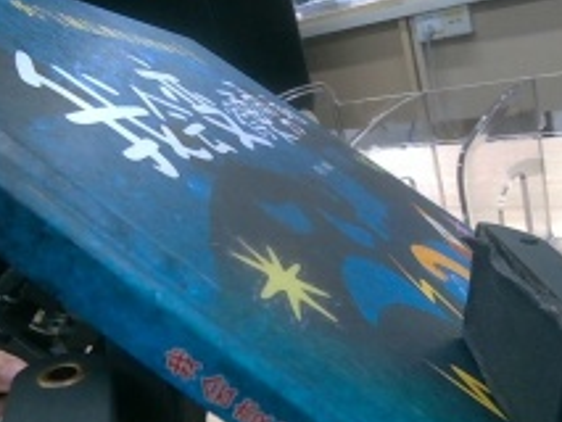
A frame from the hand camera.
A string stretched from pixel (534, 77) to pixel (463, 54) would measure 139.1cm.
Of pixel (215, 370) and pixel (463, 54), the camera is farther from pixel (463, 54).
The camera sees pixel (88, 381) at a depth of 6.6cm.
